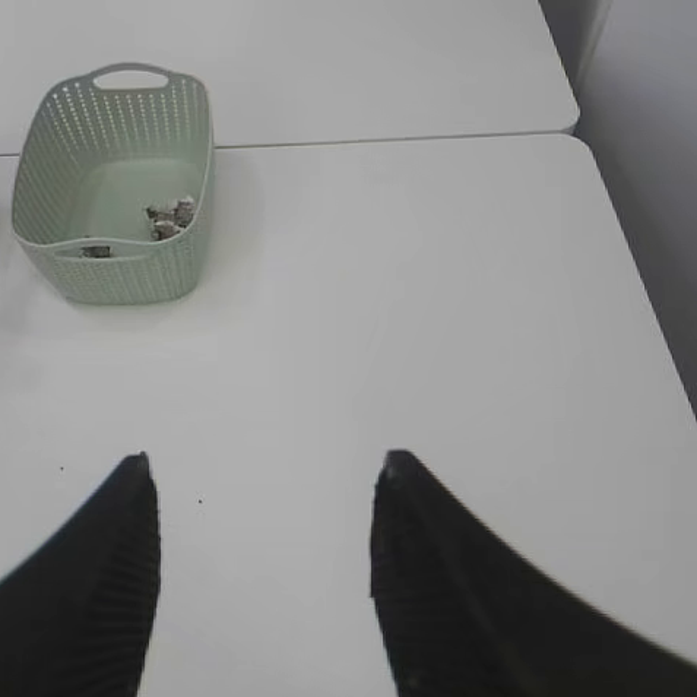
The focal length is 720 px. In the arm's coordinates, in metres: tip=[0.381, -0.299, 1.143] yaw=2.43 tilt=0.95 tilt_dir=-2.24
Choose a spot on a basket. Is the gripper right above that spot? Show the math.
Basket: pixel (111, 257)
Where the gripper would land: (284, 664)
Error right in the picture ~ -0.123 m
Error up in the picture ~ 0.279 m
Picture right, in the arm's axes = (cos(yaw), sin(yaw)) = (cos(2.43), sin(2.43)) = (-0.757, 0.653)
Picture up, in the arm's axes = (-sin(yaw), cos(yaw)) = (-0.653, -0.757)
Move = error right * picture right + error up * picture up = -0.123 * (-0.757, 0.653) + 0.279 * (-0.653, -0.757) = (-0.089, -0.292) m
New position = tip + move = (0.381, -0.299) + (-0.089, -0.292) = (0.292, -0.591) m
Distance to move = sqrt((-0.089)**2 + (-0.292)**2) = 0.305 m
Lined up (within 0.02 m)? 0.305 >= 0.02, so no
